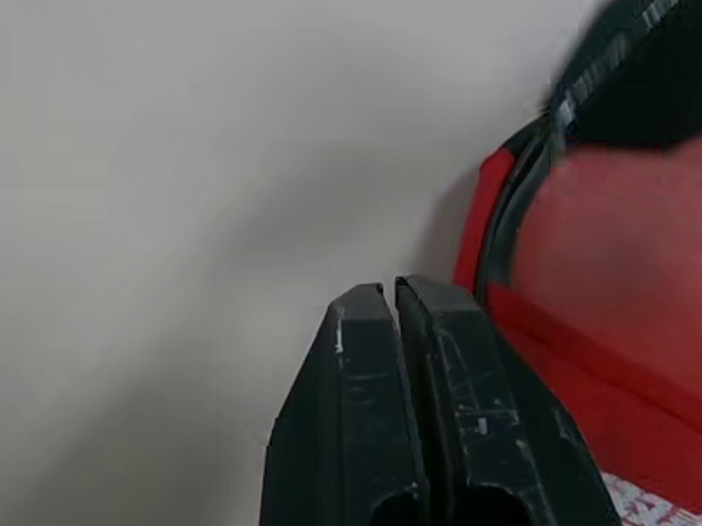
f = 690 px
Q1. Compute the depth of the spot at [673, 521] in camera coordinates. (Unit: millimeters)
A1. It's 130 millimeters away.

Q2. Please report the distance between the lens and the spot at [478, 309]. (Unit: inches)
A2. The depth is 3.3 inches.

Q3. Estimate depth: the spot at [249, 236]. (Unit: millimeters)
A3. Its depth is about 180 millimeters.

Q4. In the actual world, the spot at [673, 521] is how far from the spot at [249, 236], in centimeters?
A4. Looks like 11.4 centimeters.

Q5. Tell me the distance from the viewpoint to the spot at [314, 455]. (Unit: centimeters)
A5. The spot at [314, 455] sits about 6.5 centimeters away.

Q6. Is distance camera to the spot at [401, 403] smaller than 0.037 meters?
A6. No.

